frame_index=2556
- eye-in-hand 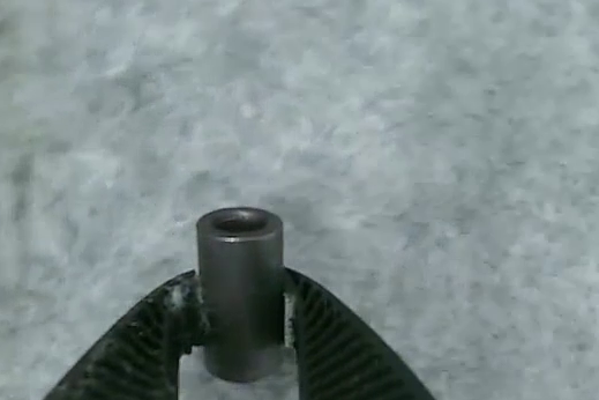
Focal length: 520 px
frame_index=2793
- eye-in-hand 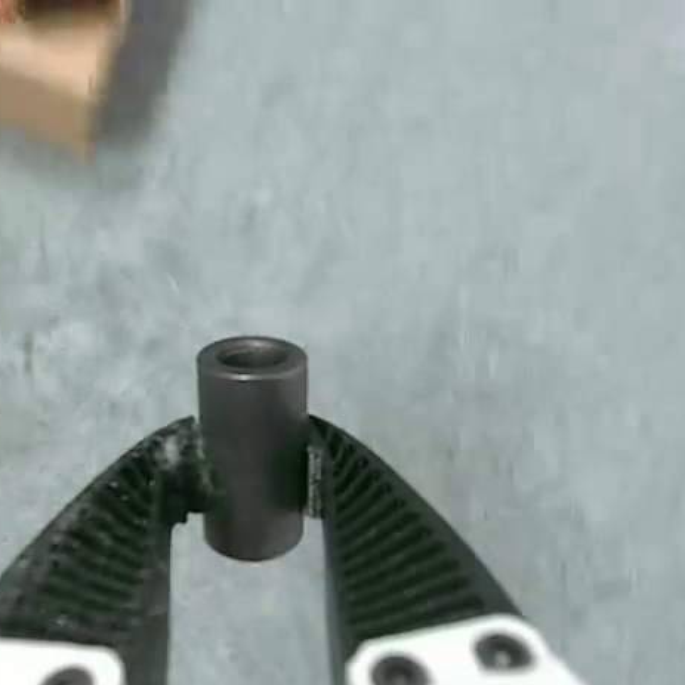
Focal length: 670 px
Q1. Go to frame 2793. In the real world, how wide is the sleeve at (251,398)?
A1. 17 mm.

